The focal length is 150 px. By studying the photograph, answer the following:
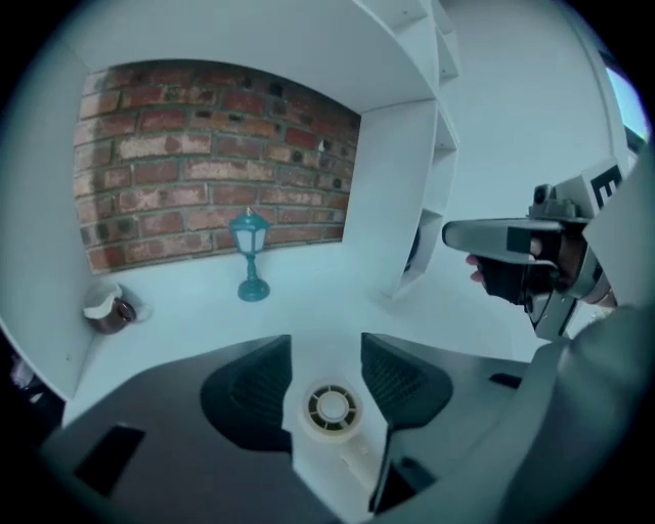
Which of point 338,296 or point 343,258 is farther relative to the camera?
point 343,258

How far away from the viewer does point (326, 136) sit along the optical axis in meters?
0.44

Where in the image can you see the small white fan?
(330,408)

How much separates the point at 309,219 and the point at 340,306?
0.33 metres

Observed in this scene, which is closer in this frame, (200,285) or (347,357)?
(347,357)

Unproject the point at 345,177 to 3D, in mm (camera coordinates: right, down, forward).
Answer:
(70, -323, 564)

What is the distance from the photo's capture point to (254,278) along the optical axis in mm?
343

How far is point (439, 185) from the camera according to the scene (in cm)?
47.8

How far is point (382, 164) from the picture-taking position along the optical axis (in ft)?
1.23

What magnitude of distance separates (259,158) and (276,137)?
79 mm

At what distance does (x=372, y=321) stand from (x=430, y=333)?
0.496ft

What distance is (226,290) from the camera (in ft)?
1.14

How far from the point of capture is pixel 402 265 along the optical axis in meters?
0.39

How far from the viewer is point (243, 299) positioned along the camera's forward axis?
1.078ft

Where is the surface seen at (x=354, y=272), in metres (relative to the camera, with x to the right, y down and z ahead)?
(0.093, 0.044, 0.525)

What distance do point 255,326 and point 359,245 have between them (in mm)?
372

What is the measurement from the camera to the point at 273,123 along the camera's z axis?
332 mm

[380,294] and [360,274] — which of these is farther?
[360,274]
